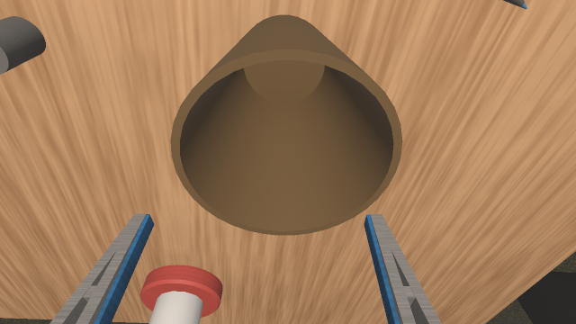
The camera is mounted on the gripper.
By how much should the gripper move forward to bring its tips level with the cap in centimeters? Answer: 9.8 cm
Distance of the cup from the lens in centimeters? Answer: 17.6 cm
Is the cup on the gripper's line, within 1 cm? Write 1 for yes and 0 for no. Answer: 0
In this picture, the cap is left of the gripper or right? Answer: left
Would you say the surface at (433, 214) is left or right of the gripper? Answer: right
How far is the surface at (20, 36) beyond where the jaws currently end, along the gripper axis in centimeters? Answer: 10.2 cm
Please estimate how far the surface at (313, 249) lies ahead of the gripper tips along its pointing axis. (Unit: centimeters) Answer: 11.5 cm
